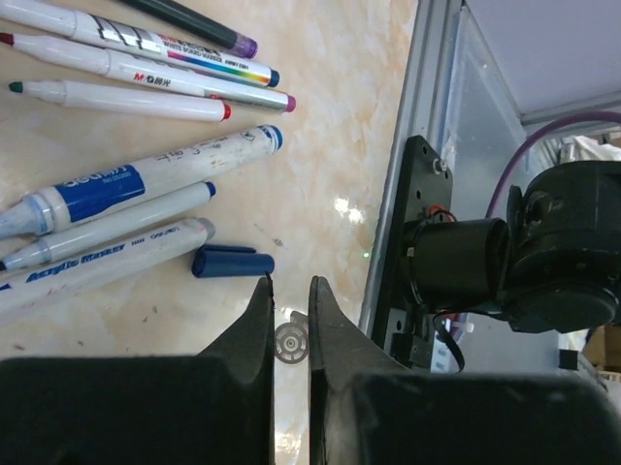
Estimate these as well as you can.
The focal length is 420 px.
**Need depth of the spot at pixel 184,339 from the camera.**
Somewhere near 17.5 centimeters.

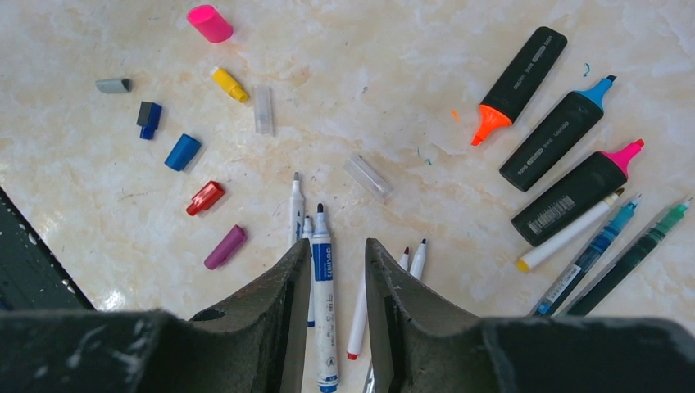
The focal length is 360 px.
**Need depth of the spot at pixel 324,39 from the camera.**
Somewhere near 30.0 centimeters.

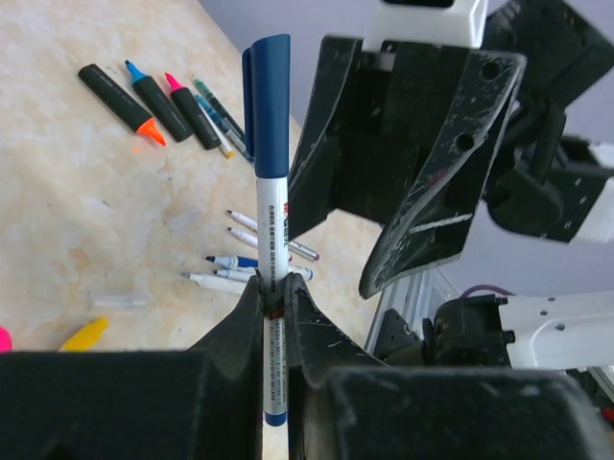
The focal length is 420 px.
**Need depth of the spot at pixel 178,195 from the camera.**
Somewhere near 39.7 centimeters.

